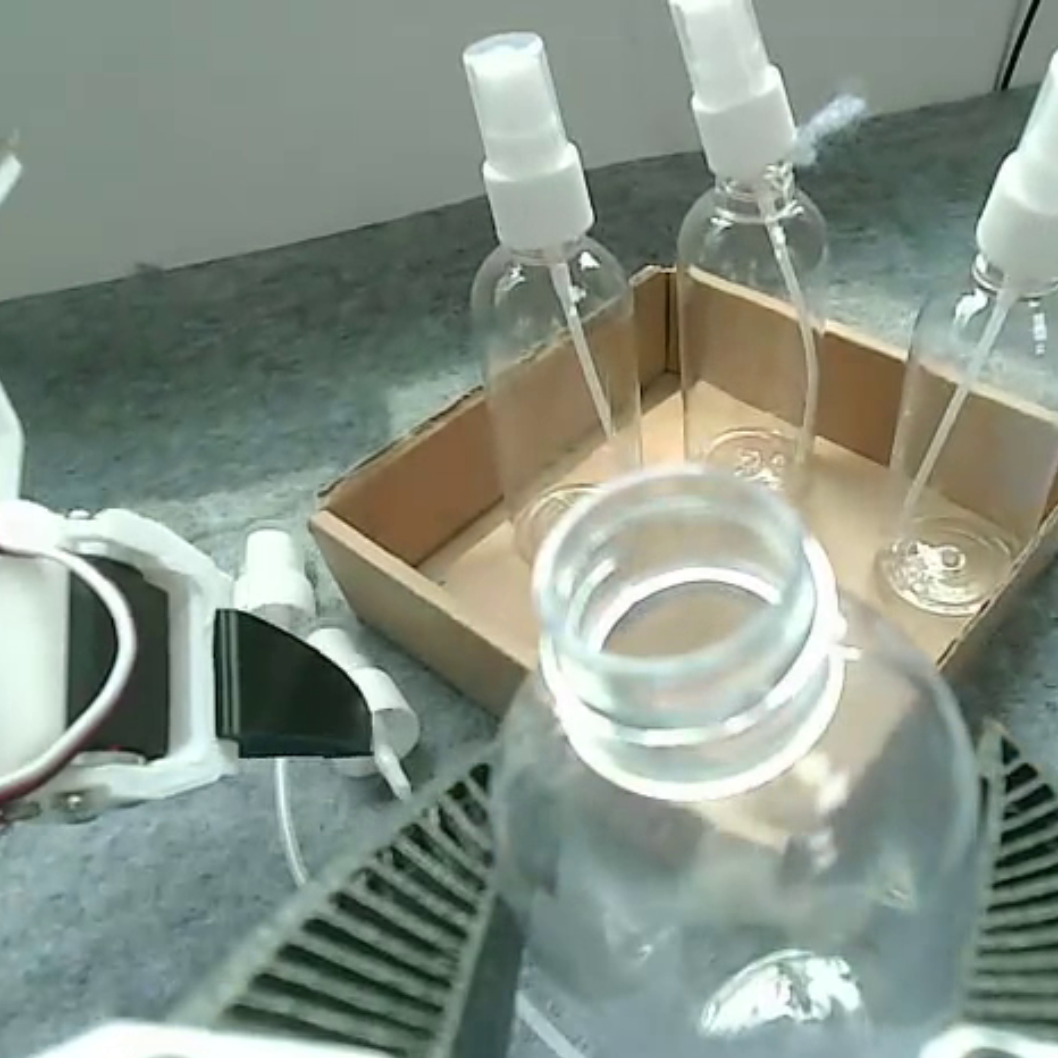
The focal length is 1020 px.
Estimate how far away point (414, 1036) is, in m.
0.084
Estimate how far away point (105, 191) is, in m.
0.413
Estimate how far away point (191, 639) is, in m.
0.181
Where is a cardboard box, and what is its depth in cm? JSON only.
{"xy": [412, 532], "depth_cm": 30.4}
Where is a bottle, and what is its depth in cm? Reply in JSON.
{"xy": [548, 296], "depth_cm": 24.2}
